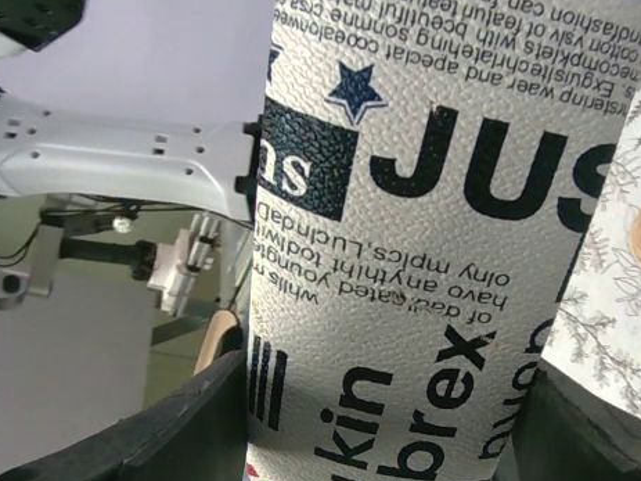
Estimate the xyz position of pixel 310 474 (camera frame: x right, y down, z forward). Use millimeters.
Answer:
(-2, 52, 130)

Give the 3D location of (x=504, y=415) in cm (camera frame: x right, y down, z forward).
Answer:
(3.8, 3.6, 11.7)

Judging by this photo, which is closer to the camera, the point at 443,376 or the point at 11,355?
the point at 443,376

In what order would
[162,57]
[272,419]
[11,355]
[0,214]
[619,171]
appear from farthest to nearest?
1. [11,355]
2. [0,214]
3. [162,57]
4. [619,171]
5. [272,419]

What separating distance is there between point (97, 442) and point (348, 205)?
0.174ft

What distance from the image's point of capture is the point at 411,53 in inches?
3.54

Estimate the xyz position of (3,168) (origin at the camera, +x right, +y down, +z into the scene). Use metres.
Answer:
(-0.226, -0.051, 0.460)

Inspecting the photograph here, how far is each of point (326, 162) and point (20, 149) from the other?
418mm

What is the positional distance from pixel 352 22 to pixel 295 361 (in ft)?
0.21

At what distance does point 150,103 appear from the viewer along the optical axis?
2.482ft

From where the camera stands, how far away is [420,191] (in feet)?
0.32

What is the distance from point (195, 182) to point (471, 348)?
1.216 ft

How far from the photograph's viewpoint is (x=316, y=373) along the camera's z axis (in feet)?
0.39

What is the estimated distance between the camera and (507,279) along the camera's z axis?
103mm

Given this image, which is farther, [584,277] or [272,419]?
[584,277]

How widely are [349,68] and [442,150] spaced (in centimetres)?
1.9

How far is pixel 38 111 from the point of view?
469 millimetres

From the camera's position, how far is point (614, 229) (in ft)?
1.03

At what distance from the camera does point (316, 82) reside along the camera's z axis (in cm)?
9.6

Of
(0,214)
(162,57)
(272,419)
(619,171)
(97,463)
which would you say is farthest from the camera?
(0,214)

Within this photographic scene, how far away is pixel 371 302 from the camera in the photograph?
10.9cm

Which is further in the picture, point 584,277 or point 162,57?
point 162,57

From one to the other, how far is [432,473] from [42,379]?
1.86 metres
